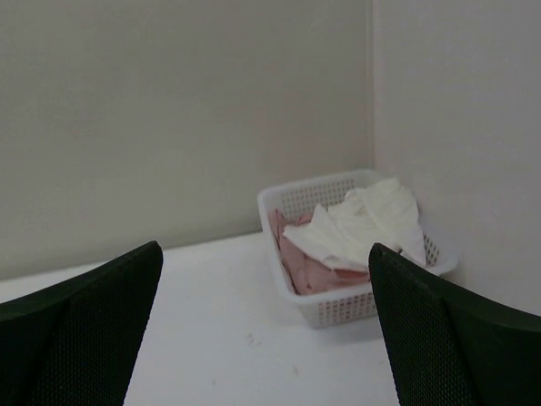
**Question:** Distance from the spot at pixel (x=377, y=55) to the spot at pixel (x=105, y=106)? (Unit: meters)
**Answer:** 0.516 m

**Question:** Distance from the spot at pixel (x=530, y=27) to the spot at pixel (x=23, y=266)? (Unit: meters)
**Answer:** 1.000 m

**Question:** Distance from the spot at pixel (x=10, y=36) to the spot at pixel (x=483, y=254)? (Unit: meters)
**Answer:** 0.794 m

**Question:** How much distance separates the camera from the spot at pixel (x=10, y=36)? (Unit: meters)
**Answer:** 0.592 m

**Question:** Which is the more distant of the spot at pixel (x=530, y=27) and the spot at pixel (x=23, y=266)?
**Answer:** the spot at pixel (x=23, y=266)

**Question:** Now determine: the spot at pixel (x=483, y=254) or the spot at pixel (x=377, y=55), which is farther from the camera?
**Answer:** the spot at pixel (x=377, y=55)

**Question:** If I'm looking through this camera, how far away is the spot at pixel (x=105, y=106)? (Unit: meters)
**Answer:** 0.666 m

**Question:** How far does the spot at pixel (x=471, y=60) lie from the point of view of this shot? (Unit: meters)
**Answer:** 0.406 m

